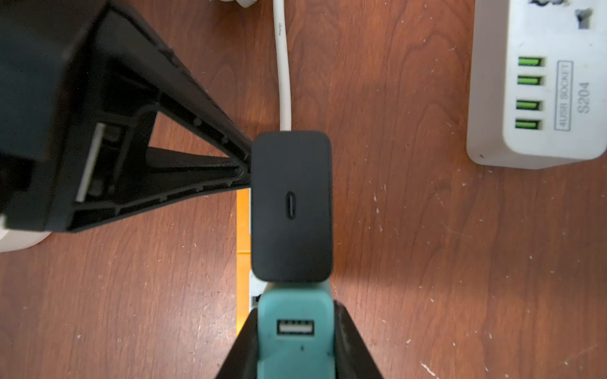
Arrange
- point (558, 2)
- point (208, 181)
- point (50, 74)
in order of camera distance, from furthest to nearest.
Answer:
1. point (558, 2)
2. point (208, 181)
3. point (50, 74)

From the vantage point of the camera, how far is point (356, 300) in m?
0.16

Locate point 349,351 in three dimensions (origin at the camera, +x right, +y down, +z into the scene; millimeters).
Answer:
(14, 46, 72)

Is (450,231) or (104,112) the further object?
(450,231)

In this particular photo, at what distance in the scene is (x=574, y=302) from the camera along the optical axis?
159mm

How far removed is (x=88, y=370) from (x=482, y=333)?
26.0cm

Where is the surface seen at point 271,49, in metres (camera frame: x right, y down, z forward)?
(-0.024, -0.094, 0.169)

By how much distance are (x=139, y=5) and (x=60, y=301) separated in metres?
0.20

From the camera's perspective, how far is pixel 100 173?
0.07 meters

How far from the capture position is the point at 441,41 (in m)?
0.17

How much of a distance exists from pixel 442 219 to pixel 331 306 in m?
0.12

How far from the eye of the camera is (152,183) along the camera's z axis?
0.09 meters

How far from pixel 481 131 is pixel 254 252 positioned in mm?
160

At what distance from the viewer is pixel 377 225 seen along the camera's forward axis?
16.1 centimetres

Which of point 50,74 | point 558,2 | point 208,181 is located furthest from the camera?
point 558,2

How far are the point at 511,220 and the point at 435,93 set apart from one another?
9.8 cm

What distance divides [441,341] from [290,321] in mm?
137

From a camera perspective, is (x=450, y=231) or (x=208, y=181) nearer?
(x=208, y=181)

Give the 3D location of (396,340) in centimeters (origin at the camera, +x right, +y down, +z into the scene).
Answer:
(6.1, 9.3, 15.5)

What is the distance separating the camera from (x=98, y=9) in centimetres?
6.3

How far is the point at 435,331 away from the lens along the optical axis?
15.6 cm

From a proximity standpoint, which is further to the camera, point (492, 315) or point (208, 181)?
point (492, 315)

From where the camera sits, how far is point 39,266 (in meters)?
0.16
